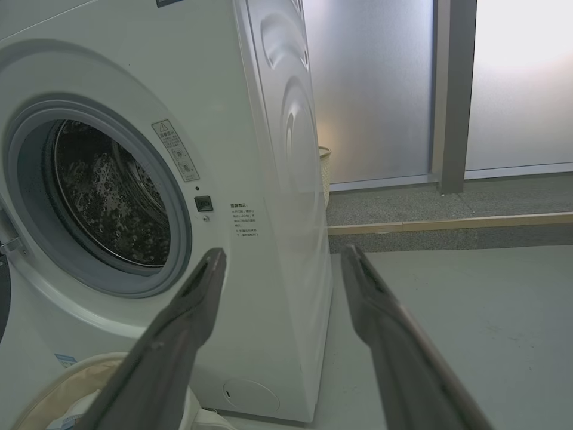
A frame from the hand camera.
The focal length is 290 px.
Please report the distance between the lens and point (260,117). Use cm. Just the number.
34.4
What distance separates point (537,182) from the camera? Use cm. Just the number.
113.5
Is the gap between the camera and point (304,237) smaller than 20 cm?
No.
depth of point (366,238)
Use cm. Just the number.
108.5
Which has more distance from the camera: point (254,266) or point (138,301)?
point (138,301)
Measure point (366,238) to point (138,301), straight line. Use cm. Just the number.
79.4
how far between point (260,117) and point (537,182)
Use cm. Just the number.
129.1
